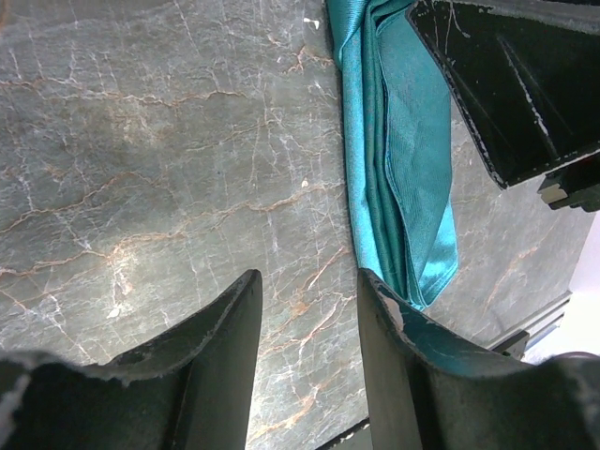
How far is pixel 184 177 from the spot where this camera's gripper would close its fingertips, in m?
0.07

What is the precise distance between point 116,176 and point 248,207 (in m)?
0.06

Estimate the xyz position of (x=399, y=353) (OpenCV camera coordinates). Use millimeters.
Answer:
(19, 24, 75)

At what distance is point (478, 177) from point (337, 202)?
164mm

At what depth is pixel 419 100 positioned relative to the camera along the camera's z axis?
226mm

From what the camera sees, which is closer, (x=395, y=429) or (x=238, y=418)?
(x=395, y=429)

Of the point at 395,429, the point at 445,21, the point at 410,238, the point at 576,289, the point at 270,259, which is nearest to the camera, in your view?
the point at 395,429

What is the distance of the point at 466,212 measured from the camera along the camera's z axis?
0.34 m

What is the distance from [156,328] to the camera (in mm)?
183

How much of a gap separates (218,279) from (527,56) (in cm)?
15.6

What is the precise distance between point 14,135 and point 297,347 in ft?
0.61

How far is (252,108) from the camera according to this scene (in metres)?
0.18

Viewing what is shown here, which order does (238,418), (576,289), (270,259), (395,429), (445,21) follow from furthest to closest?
(576,289) > (270,259) > (445,21) > (238,418) > (395,429)

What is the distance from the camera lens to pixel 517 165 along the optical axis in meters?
0.15

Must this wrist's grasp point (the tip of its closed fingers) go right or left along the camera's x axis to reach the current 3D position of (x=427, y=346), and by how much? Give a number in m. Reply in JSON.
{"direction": "right", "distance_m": 0.022}

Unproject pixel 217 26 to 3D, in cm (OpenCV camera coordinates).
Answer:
(-3.1, -7.5, 15.4)

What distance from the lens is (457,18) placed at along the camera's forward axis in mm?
146

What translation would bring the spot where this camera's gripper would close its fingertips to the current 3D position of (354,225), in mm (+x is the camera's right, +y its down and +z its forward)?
(29, -19, 88)

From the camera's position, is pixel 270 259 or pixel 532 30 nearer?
pixel 532 30

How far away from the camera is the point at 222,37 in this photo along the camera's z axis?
6.19 inches

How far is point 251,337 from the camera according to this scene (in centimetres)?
12.0

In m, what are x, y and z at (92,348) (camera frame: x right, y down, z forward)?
(-0.085, 0.050, 0.167)

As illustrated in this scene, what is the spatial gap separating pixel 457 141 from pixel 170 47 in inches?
8.53

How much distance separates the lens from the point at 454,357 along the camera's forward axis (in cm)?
7.0

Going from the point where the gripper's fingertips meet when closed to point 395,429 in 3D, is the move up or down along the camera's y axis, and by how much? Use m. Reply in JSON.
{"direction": "down", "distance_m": 0.022}

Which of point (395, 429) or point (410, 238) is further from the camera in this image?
point (410, 238)

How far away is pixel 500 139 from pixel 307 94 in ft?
0.29
